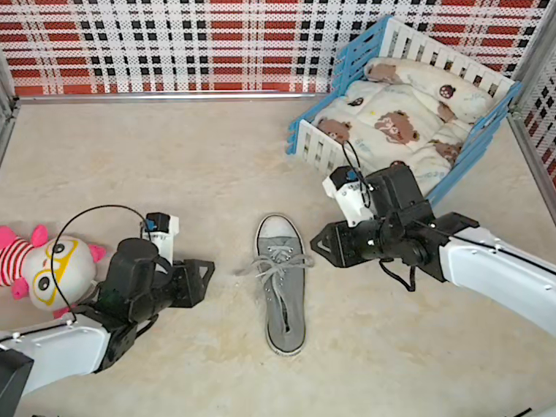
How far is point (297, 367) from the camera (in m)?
0.86
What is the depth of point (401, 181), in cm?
70.7
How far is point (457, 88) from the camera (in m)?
1.01
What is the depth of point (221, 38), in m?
1.19
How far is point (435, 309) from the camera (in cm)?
91.7
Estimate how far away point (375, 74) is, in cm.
113.8
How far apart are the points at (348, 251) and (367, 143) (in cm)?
30.3
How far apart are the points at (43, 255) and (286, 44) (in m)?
0.67
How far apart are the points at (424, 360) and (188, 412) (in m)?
0.38
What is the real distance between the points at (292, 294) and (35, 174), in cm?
58.3
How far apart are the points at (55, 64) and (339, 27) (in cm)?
65.0
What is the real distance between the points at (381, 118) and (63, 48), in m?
0.71
